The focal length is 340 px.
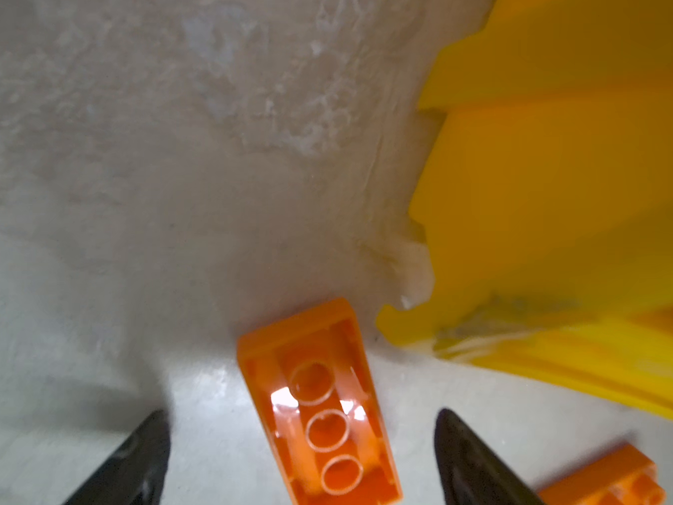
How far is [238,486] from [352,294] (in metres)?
0.070

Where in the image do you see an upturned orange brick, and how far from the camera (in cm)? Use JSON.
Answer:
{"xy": [318, 420], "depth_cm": 9.8}

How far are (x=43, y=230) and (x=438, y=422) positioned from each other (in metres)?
0.115

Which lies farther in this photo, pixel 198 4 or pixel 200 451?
pixel 200 451

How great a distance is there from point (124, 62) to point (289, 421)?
95 mm

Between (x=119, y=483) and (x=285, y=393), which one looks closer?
(x=119, y=483)

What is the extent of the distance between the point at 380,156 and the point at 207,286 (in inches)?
2.29

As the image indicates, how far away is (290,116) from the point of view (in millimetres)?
83

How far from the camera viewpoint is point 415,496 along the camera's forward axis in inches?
5.24

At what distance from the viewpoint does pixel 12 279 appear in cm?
7.5

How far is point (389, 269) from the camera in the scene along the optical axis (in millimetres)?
104

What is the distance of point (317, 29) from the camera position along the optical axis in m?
0.080

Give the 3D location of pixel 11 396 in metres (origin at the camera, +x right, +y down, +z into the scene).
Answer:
(-0.086, 0.036, 0.082)

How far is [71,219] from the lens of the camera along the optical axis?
7.5cm

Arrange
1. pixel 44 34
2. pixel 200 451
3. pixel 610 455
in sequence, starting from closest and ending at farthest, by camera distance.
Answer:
pixel 44 34
pixel 200 451
pixel 610 455

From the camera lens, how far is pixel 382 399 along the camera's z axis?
0.384 feet

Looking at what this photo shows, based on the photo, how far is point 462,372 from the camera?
123 mm

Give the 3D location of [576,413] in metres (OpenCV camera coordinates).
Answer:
(0.092, 0.058, 0.145)
